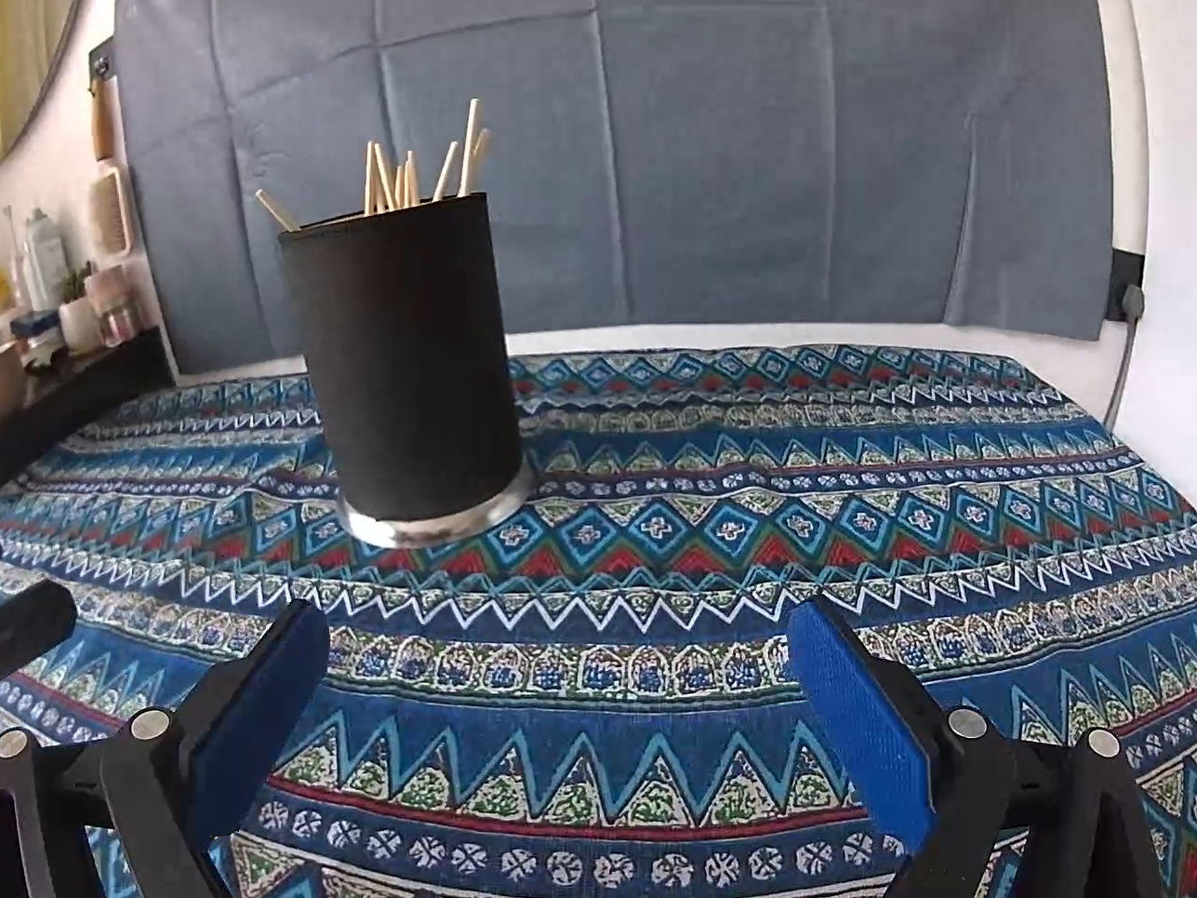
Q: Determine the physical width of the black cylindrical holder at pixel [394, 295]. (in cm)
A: 9.8 cm
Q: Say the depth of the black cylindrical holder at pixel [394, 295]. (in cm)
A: 23.6 cm
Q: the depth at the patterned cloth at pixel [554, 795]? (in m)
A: 0.160 m
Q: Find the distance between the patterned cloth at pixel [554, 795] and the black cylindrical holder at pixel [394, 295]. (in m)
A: 0.205 m
